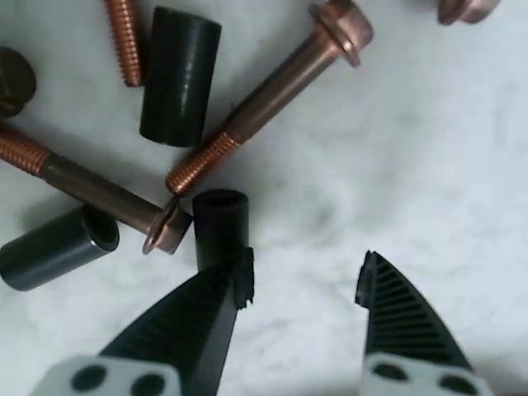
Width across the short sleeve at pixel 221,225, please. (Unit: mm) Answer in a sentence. I'd put it at 17 mm.
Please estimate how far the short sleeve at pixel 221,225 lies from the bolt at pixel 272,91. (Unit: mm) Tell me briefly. ~42 mm
